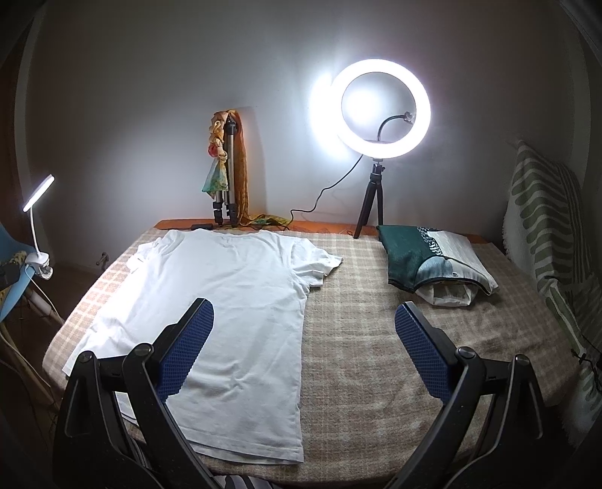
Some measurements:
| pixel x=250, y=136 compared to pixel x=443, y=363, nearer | pixel x=443, y=363 |
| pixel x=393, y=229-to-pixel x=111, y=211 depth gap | 0.187 m |
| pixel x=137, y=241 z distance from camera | 0.593 m |
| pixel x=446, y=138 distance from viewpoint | 0.560 m |
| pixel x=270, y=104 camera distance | 0.550 m |
